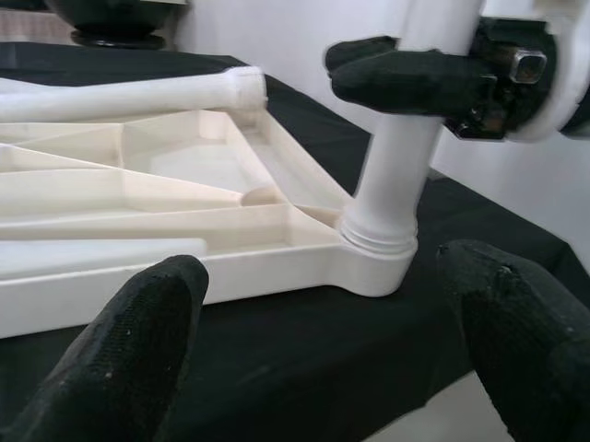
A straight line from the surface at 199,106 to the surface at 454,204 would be 316 mm long.
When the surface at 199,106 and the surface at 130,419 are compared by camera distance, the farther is the surface at 199,106.
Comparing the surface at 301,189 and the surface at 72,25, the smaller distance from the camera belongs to the surface at 301,189.
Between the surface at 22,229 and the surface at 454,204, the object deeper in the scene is the surface at 454,204.
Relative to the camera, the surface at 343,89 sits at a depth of 183 mm.
